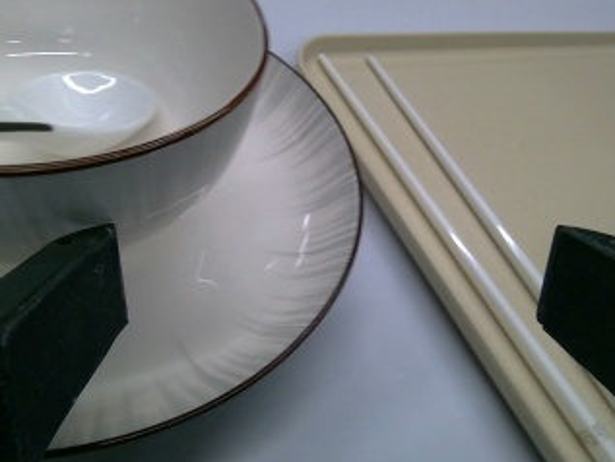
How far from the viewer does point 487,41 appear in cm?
30.5

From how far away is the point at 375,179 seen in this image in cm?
19.2

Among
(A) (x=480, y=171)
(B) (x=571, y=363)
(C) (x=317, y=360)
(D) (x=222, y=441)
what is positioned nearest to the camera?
(D) (x=222, y=441)

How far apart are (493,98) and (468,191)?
0.331 feet

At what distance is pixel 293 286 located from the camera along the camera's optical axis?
0.141 m

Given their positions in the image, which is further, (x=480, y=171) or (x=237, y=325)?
(x=480, y=171)

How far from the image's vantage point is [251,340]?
129mm

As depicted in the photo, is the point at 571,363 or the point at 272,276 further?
the point at 571,363

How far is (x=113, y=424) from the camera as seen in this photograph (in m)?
0.099

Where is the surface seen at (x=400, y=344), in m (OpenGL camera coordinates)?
(0.034, -0.042, -0.156)

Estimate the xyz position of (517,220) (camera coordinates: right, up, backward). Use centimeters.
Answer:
(10.3, 0.5, -21.2)

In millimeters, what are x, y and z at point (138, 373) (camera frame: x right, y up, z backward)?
(-49, -41, -119)

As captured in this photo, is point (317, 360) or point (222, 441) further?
point (317, 360)

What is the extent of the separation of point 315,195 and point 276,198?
0.057ft

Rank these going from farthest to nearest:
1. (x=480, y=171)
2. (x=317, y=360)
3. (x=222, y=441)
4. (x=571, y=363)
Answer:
(x=480, y=171) > (x=571, y=363) > (x=317, y=360) > (x=222, y=441)

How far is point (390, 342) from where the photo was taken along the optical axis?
0.508 ft

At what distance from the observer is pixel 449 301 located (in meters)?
0.164

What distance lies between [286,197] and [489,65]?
0.212 m

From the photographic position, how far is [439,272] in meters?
0.168

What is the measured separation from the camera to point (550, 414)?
5.98 inches

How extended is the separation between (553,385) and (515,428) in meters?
0.027

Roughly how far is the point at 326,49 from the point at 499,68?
0.136 m

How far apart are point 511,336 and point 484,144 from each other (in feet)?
0.381
